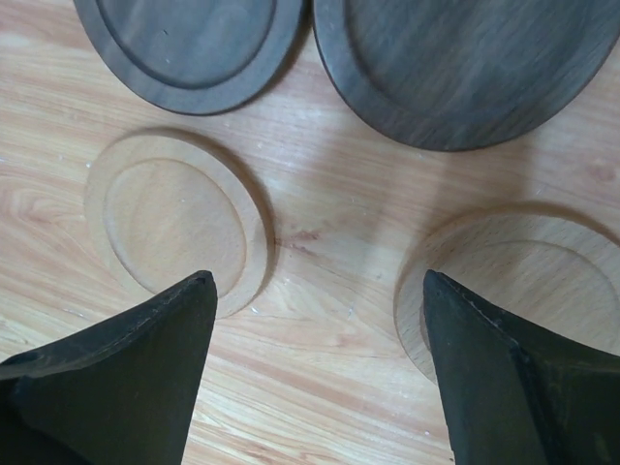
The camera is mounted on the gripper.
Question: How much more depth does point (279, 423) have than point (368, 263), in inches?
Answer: Looks like 2.1 in.

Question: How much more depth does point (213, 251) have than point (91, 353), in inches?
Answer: Looks like 4.2 in.

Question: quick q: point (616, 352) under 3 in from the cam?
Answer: No.

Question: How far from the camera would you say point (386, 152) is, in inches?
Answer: About 5.9 in.

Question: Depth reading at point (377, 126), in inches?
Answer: The camera is 5.5 in from point (377, 126).

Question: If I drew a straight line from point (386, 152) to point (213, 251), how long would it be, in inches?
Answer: Somewhere around 3.4 in.

